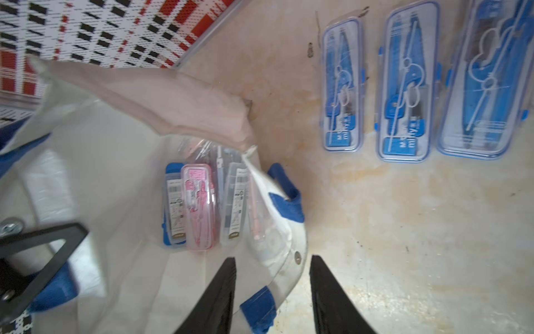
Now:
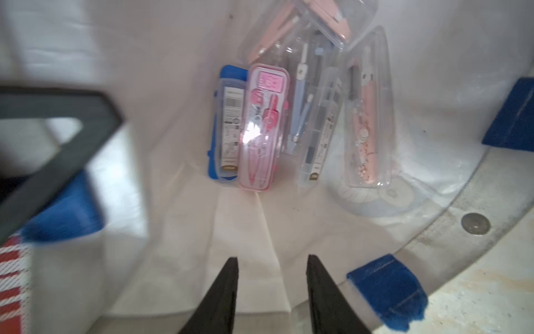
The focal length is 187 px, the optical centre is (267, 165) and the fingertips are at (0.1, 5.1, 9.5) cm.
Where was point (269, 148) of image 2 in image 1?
[205, 217]
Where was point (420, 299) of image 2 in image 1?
[272, 312]
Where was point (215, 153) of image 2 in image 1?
[167, 226]
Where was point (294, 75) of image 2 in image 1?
[215, 165]
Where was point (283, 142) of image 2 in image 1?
[216, 210]
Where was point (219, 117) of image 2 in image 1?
[166, 200]
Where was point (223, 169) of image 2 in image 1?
[173, 237]
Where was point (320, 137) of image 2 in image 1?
[232, 208]
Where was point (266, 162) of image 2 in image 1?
[205, 227]
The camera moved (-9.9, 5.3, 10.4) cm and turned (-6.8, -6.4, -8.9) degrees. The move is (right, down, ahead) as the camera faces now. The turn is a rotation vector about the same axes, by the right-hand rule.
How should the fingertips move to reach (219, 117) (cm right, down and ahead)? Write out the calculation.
Match in image 1: (166, 200)
Lens distortion: small, but non-square pixels can throw off triangulation
Depth ~ 23.6 cm
Right of the camera ~ -6.0 cm
Down from the camera ~ -5.6 cm
From the fingertips = (right, down, depth) - fingertips = (-6.0, -5.6, 23.6) - (0.1, 5.1, 9.5) = (-6.1, -10.7, 14.1) cm
Would the fingertips close on that exact spot? no
